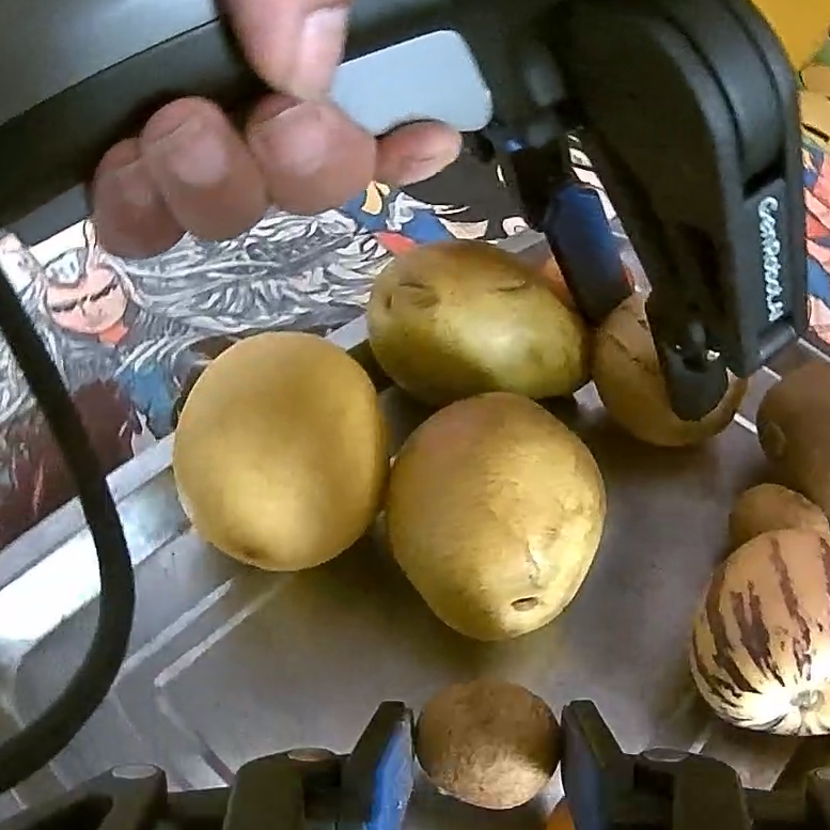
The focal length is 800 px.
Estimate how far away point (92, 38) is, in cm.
8.8
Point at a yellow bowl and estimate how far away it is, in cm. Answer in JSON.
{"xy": [801, 0], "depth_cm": 38.5}
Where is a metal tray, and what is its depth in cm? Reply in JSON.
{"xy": [244, 661], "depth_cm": 18.7}
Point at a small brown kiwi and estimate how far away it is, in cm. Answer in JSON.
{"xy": [487, 738], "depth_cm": 13.0}
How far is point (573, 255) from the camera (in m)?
0.217
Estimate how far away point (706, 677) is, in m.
0.176
